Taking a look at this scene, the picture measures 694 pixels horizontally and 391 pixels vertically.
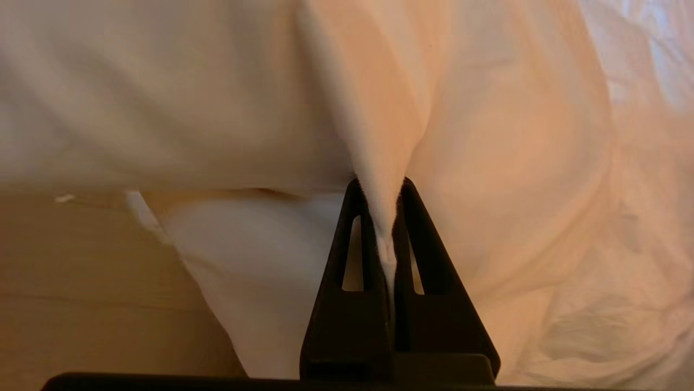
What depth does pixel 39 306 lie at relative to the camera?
713 mm

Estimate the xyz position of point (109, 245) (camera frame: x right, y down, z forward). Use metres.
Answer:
(-0.529, 0.101, 0.770)

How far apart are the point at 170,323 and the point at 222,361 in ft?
0.496

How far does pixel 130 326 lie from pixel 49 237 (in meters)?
0.252

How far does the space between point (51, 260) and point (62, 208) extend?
0.111 m

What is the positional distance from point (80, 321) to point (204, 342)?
257mm

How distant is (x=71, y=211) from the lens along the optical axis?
0.754 meters

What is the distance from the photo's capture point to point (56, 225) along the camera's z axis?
0.741 meters

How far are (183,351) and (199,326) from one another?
0.205 ft

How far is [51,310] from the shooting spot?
72.0 centimetres

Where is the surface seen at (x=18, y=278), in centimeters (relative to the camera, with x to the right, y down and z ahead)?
(-67.1, 15.8, 70.6)

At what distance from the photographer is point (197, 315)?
0.818 metres

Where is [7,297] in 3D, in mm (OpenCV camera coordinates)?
(-682, 195, 696)

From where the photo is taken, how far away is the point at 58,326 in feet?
2.368

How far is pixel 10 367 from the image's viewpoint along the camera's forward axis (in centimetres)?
69.1

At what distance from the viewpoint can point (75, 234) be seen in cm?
75.0

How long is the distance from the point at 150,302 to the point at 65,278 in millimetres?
174

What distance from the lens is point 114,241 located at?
774 millimetres
